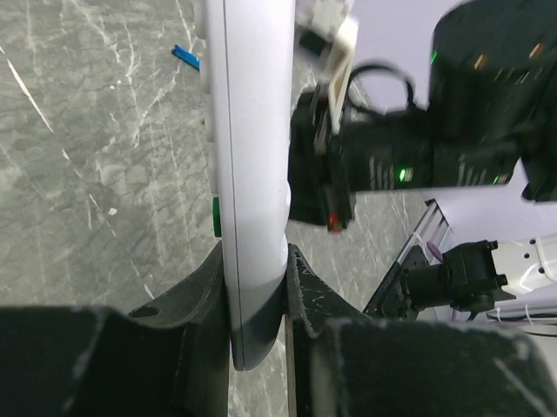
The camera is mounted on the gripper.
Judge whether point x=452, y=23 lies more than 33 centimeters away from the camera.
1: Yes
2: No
2: No
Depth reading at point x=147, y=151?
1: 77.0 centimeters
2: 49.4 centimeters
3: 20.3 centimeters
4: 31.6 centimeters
4: 31.6 centimeters
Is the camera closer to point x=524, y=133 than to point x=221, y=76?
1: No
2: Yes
1: No
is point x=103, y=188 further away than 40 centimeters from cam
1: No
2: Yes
1: No
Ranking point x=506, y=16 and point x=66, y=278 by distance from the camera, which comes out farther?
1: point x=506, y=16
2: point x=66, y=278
2: point x=66, y=278
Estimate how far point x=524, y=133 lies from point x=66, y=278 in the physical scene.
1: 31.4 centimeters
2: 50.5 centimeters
1: 31.4 centimeters
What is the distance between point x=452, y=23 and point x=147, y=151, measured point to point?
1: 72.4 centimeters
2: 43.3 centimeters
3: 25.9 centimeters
3: 25.9 centimeters
